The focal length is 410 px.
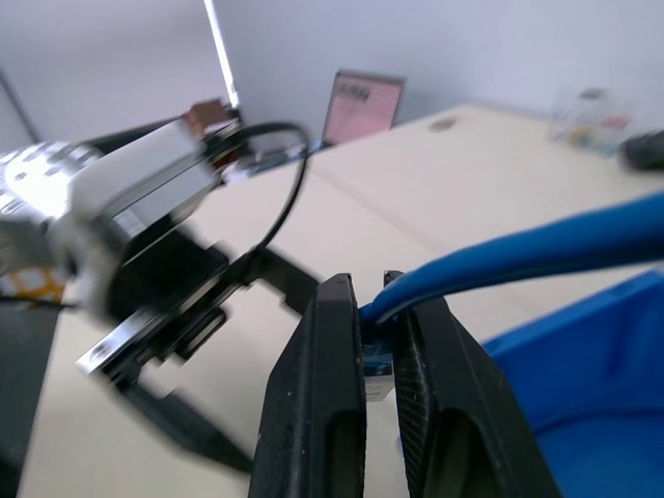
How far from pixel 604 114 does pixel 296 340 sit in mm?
605

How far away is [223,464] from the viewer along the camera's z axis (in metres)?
0.152

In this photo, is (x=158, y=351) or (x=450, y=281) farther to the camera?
(x=158, y=351)

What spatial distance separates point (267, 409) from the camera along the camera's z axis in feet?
0.206

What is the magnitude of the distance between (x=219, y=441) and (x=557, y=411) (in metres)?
0.180

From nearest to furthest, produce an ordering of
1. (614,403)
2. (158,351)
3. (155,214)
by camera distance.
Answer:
(155,214), (158,351), (614,403)

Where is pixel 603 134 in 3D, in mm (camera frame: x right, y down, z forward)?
(359, -153, 525)

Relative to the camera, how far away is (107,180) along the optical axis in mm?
127

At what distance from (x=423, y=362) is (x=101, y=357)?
0.468 ft

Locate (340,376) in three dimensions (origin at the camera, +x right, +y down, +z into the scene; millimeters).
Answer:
(2, 19, 62)

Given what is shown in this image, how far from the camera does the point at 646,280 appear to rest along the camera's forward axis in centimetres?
20.7

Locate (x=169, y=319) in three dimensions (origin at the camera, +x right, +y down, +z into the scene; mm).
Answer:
(-65, 28, 169)

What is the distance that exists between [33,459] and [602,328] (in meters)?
0.373

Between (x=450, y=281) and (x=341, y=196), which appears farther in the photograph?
(x=341, y=196)

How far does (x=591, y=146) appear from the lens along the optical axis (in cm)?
54.4

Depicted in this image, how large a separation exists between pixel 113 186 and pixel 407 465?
0.373 ft

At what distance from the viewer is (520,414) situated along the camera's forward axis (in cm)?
6.0

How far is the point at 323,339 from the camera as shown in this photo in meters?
0.067

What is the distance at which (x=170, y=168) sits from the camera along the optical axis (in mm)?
135

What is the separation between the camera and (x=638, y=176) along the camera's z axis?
0.477 m

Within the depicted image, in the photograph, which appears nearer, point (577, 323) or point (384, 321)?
point (384, 321)

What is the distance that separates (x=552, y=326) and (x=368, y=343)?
5.97 inches

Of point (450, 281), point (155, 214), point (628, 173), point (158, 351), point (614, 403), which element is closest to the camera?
point (450, 281)
